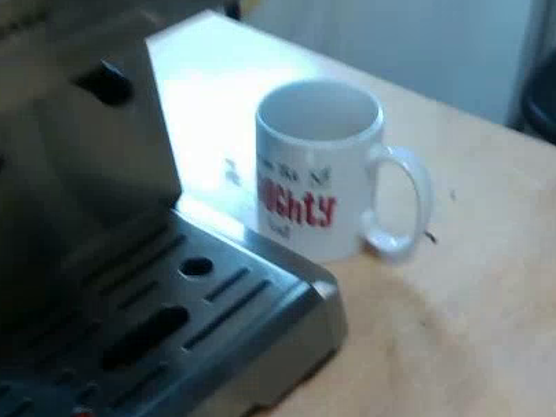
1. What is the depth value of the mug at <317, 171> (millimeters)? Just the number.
496
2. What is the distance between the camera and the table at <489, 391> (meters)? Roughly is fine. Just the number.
0.48
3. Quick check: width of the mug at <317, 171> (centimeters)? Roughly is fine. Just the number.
11
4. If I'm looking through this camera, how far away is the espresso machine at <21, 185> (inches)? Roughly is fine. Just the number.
16
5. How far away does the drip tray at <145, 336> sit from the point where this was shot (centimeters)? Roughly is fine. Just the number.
42
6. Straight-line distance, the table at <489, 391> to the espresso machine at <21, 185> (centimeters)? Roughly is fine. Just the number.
27
